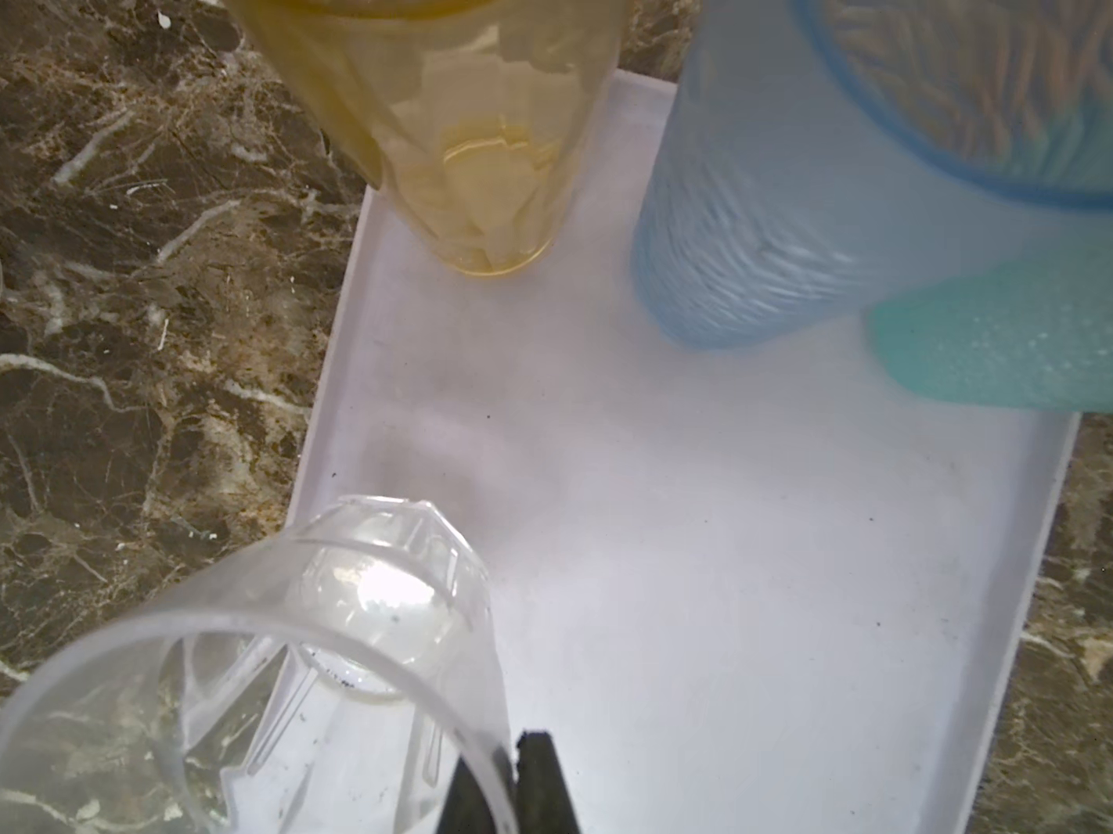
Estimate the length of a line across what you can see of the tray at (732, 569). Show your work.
Actual size ~ 29.1 cm
Edge pixels: (347, 268), (979, 777)
Size in the image = sqrt((979 - 347)**2 + (777 - 268)**2) = 811 px
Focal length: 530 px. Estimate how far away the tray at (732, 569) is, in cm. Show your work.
Distance = focal length * actual size / size in the image = 530 * 29.1 / 811 = 19.0 cm
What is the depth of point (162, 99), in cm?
21.4
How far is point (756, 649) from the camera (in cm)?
20.4
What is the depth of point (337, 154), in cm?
21.2
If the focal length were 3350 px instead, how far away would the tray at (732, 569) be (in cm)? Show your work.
Distance = focal length * actual size / size in the image = 3350 * 29.1 / 811 = 120.2 cm
